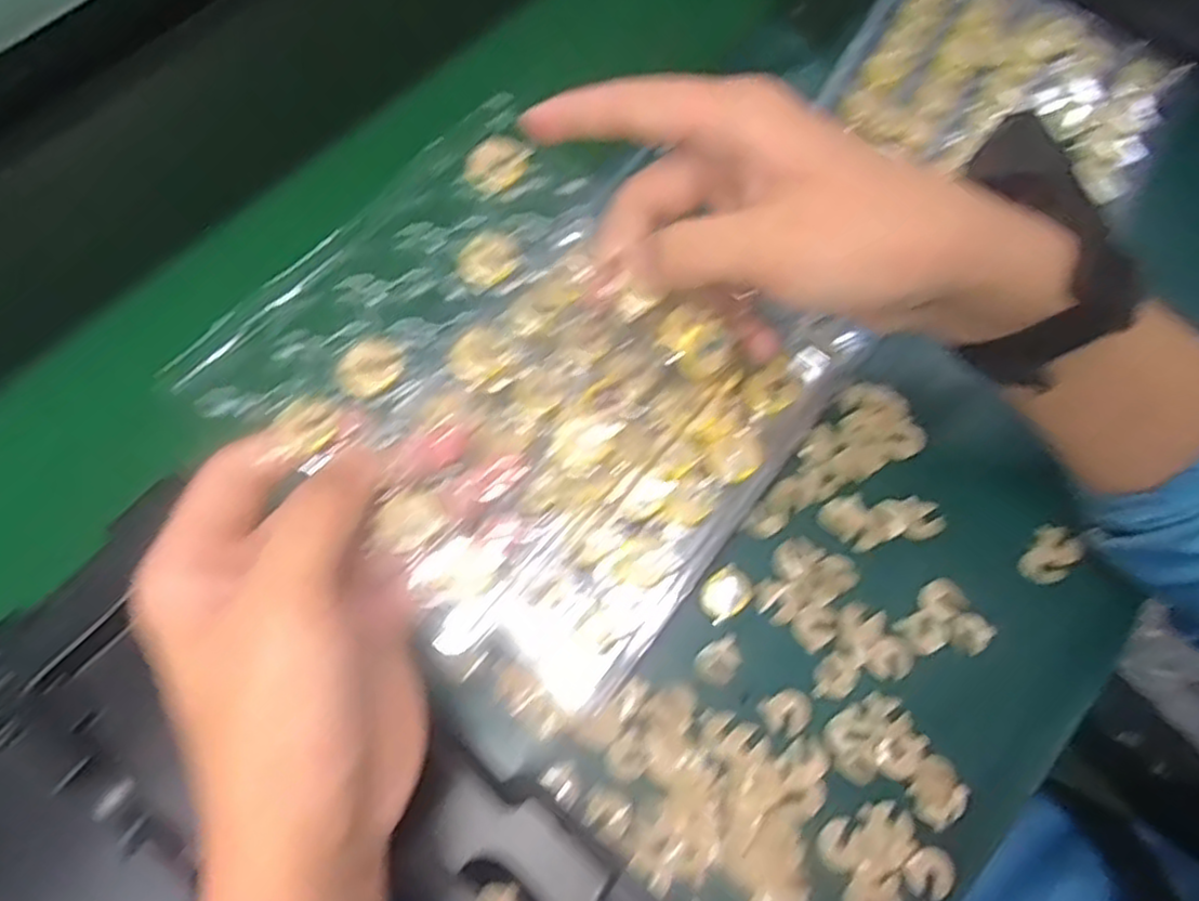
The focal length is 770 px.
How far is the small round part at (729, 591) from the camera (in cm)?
35.1
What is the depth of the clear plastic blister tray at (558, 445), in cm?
29.5
